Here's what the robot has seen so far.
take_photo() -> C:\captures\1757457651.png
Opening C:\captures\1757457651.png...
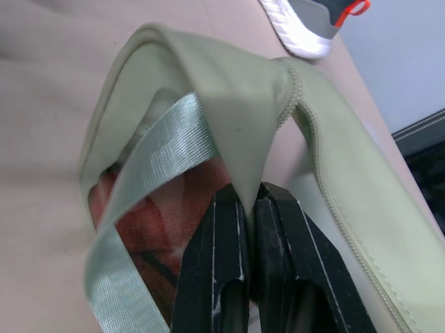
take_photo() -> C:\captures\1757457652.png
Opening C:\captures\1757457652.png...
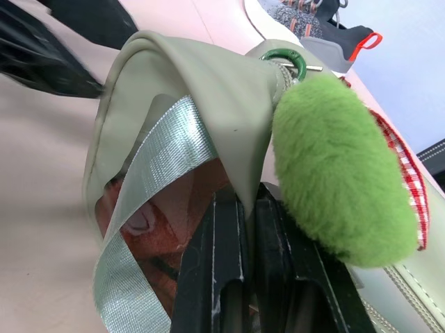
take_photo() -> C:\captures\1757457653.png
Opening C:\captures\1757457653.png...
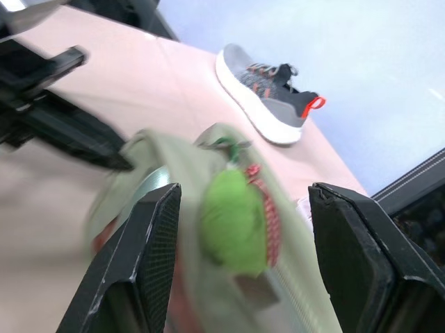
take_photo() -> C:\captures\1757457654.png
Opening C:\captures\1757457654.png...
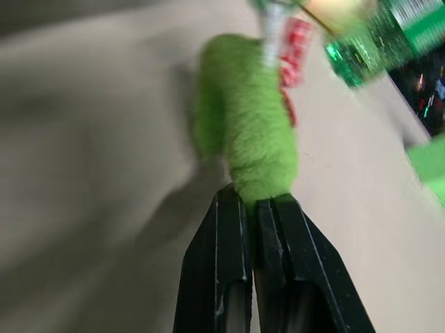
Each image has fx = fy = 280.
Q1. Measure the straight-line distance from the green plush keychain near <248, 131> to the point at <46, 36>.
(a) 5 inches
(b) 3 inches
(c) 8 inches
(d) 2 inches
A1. b

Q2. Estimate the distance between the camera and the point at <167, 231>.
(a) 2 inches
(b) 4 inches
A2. b

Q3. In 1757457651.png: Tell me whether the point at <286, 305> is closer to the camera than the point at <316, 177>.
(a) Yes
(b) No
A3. a

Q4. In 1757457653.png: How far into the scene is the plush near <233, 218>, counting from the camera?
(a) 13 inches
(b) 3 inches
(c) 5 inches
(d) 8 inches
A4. c

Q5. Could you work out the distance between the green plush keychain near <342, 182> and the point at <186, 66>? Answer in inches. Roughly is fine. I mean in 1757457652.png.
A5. 2 inches.

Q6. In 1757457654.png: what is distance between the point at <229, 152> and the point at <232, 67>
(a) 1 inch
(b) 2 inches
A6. a

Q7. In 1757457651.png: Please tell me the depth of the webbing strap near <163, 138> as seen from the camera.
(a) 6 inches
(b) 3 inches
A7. b

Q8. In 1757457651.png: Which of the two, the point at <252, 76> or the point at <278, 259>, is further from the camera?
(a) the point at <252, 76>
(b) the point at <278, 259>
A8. a

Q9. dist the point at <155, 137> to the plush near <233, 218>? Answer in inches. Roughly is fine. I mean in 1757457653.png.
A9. 3 inches.

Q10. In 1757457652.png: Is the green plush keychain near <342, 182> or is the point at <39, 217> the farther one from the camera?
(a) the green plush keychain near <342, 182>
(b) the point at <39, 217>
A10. b

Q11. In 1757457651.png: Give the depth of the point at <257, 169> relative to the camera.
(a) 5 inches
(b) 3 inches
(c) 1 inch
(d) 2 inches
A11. b

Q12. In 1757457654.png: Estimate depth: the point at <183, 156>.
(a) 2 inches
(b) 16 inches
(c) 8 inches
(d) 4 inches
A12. d

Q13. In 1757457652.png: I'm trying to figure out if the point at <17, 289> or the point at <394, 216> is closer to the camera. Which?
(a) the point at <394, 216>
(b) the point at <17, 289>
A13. a

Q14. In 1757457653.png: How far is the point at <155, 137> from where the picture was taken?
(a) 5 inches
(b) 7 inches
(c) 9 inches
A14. b

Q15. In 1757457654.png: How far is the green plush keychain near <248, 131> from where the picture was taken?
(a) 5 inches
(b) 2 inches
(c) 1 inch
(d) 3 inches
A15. d

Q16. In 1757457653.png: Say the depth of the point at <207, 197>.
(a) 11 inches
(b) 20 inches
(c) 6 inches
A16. c

